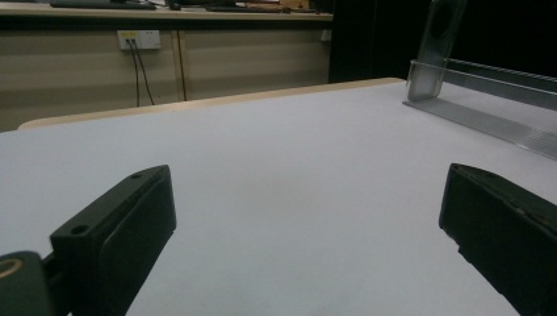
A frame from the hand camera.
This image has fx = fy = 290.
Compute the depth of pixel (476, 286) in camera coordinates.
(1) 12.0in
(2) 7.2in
(2) 7.2in
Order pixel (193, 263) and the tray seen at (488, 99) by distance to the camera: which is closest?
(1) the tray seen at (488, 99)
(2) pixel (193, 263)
(2) pixel (193, 263)
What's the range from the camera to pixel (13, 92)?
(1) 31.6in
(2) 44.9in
(2) 44.9in
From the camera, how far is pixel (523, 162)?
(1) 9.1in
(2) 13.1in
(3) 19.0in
(2) 13.1in
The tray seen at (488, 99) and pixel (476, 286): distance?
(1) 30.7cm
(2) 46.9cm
(1) 30.7cm
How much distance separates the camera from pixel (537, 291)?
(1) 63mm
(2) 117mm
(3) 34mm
(1) 63mm
